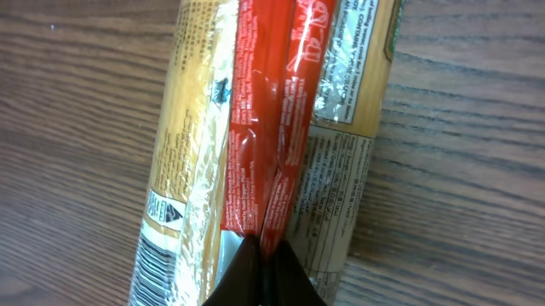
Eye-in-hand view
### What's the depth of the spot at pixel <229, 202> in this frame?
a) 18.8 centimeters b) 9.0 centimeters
b

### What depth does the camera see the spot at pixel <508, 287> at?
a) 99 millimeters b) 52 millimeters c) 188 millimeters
a

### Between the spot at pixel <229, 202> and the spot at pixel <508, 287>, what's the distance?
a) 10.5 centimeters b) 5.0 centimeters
a

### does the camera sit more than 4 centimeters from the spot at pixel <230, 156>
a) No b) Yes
b

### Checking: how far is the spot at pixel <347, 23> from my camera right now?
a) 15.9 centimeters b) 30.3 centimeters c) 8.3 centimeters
c

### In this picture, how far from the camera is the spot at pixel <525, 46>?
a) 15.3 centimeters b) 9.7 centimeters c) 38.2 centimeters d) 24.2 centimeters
b

